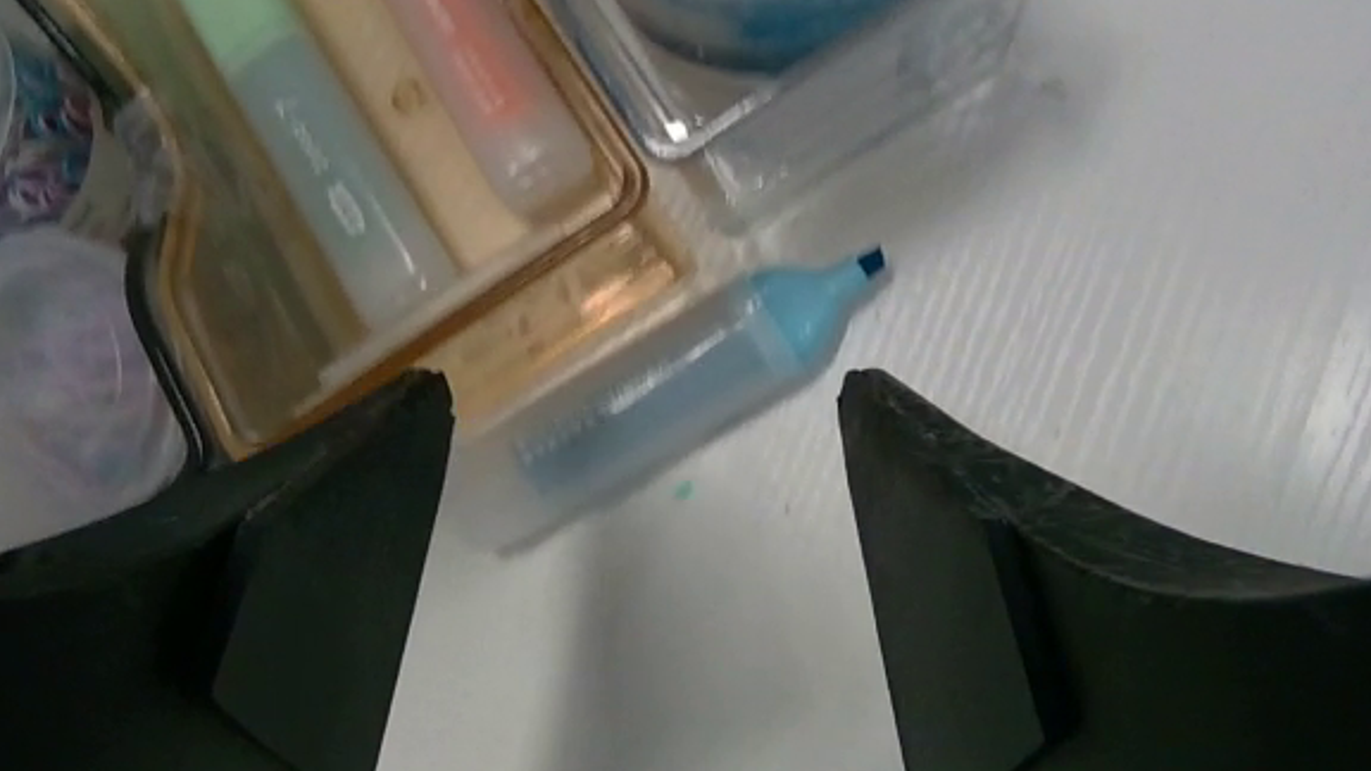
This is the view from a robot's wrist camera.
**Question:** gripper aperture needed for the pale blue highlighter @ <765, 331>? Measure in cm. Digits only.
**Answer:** 2.5

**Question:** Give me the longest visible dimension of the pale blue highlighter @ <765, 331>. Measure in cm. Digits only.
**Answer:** 10.6

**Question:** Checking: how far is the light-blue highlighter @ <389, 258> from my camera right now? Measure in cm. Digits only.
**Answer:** 19.7

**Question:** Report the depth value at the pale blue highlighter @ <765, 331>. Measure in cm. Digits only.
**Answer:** 19.0

